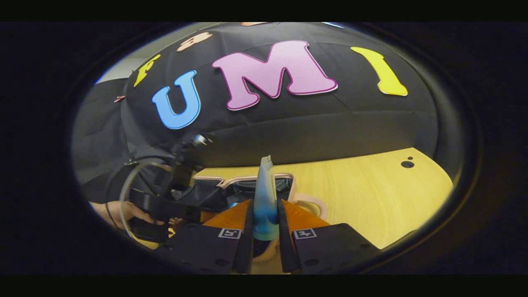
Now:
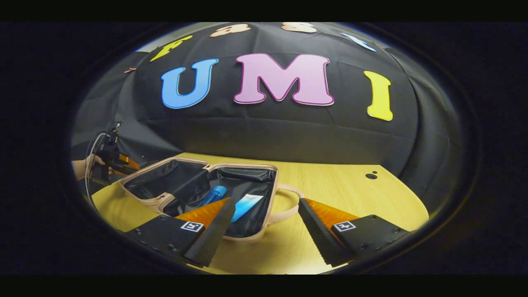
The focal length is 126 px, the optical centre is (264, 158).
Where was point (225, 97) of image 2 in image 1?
[219, 107]
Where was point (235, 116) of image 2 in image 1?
[236, 124]
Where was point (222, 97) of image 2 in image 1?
[216, 107]
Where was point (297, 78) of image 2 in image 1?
[284, 68]
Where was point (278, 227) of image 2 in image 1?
hidden
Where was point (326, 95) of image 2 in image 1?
[325, 79]
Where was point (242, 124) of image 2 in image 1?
[248, 131]
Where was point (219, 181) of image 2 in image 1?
[237, 196]
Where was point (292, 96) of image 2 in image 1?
[287, 89]
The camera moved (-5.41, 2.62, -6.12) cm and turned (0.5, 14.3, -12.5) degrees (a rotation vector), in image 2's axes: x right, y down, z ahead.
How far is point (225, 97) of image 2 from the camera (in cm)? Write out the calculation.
Match in image 1: (219, 107)
Lens distortion: too large to triangulate
Estimated depth ~ 42.6 cm
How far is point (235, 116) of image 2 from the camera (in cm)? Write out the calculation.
Match in image 1: (236, 124)
Lens distortion: too large to triangulate
Estimated depth ~ 46.5 cm
